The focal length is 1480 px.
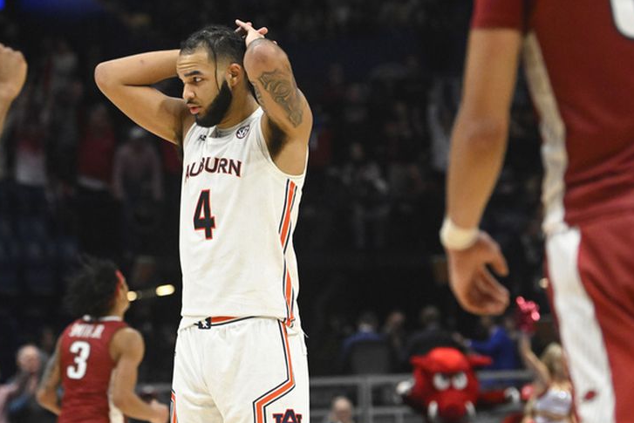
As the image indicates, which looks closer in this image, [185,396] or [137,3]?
[185,396]

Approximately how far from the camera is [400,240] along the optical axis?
18403 millimetres

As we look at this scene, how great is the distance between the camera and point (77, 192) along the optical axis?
18193 mm

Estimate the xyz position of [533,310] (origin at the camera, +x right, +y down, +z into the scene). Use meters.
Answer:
(1.56, 0.72, 10.79)

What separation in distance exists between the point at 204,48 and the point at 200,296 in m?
1.00

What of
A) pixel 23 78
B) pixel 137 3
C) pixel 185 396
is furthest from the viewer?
pixel 137 3

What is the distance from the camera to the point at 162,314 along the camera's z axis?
668 inches

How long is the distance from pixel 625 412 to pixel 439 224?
15.6m

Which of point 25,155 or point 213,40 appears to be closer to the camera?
point 213,40

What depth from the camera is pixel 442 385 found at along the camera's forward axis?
40.7ft

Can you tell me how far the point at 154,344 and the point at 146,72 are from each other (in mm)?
9637

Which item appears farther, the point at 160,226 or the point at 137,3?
the point at 137,3

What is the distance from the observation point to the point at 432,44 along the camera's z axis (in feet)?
69.0

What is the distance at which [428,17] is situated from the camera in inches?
861

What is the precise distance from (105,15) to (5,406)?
9439 mm

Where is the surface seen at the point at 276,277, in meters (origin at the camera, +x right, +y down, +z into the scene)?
(-0.16, 0.26, 5.87)

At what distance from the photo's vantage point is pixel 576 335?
3.09 metres

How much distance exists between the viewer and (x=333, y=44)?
837 inches

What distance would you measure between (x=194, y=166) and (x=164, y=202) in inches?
484

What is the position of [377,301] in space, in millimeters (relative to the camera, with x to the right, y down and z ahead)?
(734, 1100, 18177)

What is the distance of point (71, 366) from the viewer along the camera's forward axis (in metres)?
8.93

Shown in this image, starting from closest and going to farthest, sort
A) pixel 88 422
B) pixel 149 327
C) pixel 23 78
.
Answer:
1. pixel 23 78
2. pixel 88 422
3. pixel 149 327

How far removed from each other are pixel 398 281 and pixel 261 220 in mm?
12390
